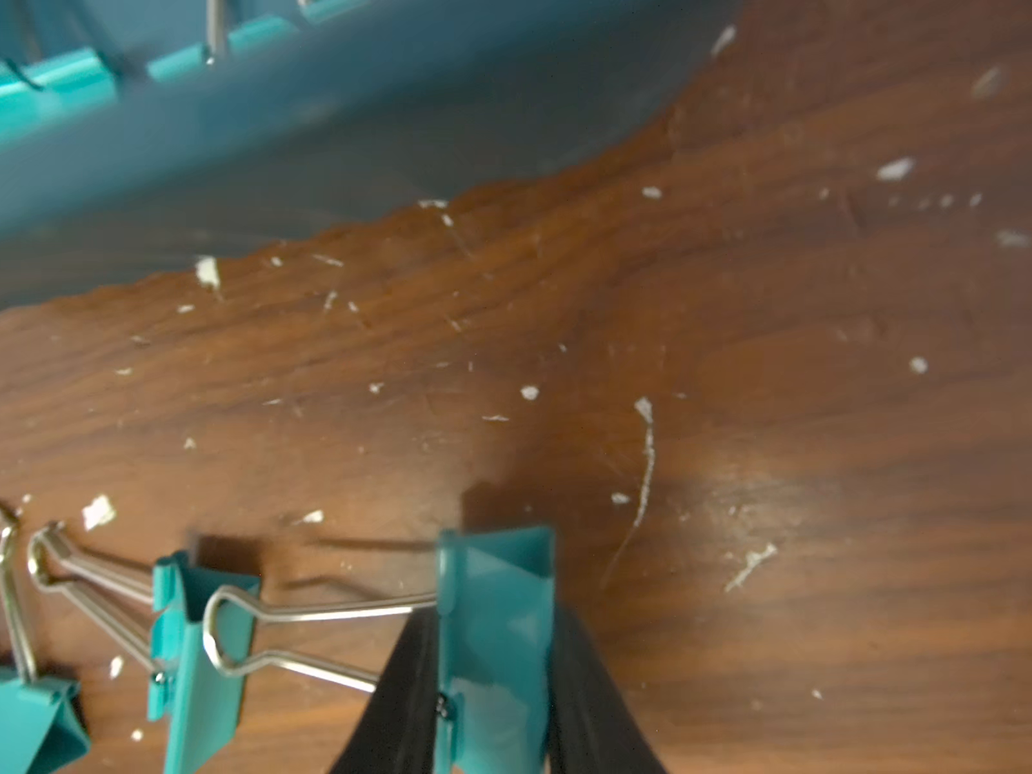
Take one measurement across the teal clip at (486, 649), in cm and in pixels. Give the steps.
Physical span ~ 2.1 cm
Opposite edges: (437, 649), (550, 651)
Span in the image = sqrt((550 - 437)**2 + (651 - 649)**2) = 113 px
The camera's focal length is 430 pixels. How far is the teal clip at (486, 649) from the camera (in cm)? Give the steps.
Distance = focal length * physical span / span in the image = 430 * 2.1 / 113 = 8.0 cm
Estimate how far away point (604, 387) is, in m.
0.093
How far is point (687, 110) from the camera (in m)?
0.083
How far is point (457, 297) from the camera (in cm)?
9.8
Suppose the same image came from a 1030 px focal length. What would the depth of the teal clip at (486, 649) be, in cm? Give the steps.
Distance = focal length * physical span / span in the image = 1030 * 2.1 / 113 = 19.1 cm
